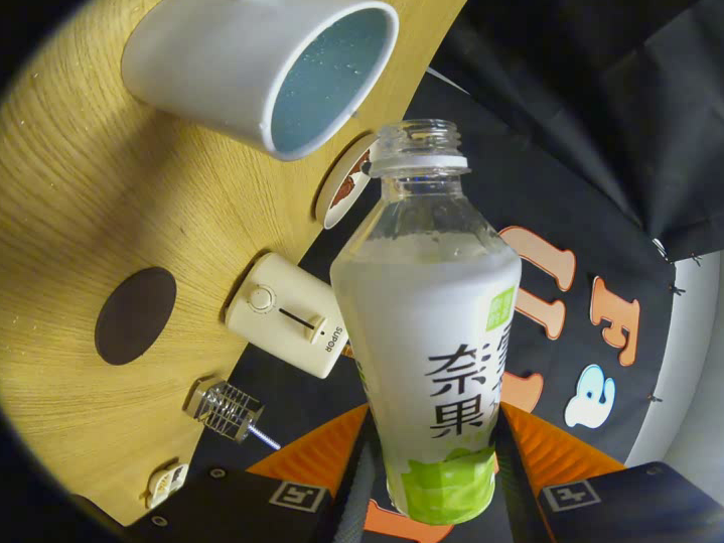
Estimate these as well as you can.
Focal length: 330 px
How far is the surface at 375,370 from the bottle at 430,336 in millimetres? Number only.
25

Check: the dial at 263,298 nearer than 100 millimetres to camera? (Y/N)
N

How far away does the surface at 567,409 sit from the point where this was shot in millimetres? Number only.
675

